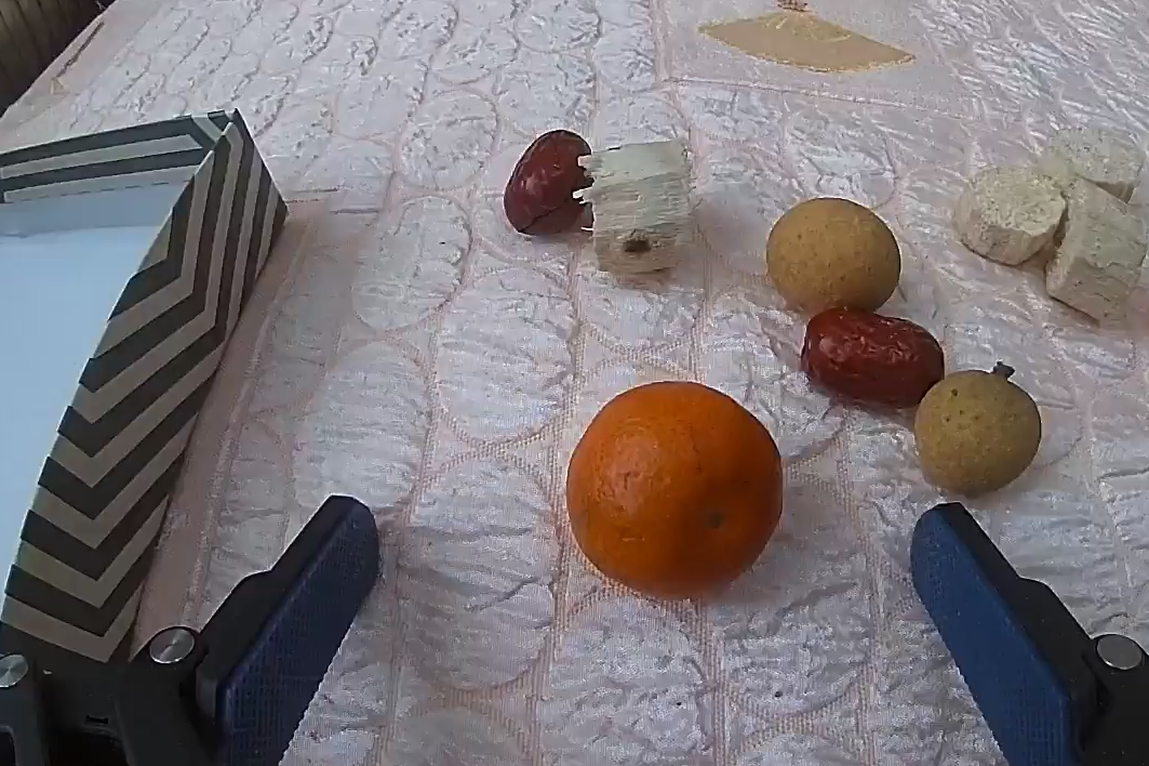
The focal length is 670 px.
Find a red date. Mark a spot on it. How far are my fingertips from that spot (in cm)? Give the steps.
Where the fingertips would meet: at (642, 507), depth ≈ 13.1 cm
Red date: at (866, 356), depth ≈ 11.9 cm
Ahead = object depth − fingertip depth = 11.9 − 13.1 = -1.2 cm
Right of the fingertips ≈ 4.1 cm
Down from the fingertips ≈ -3.1 cm
Total distance = √(ahead² + right² + down²) = √((-1.2)² + 4.1² + (-3.1)²) = 5.3 cm
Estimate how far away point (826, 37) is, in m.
0.214
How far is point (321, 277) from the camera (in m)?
0.148
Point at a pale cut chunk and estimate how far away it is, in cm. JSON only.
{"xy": [1010, 210], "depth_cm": 14.3}
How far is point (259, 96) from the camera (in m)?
0.198
